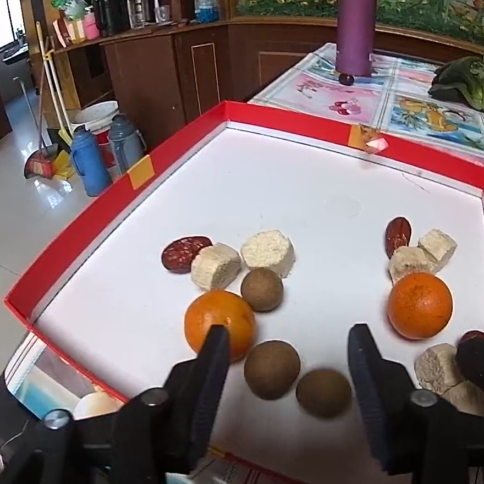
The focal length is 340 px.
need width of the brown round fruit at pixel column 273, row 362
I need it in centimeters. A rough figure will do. 2 cm
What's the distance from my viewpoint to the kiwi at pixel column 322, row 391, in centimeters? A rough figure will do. 14 cm
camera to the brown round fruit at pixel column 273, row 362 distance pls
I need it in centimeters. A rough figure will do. 14 cm
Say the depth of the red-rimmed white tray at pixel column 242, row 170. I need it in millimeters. 268 mm
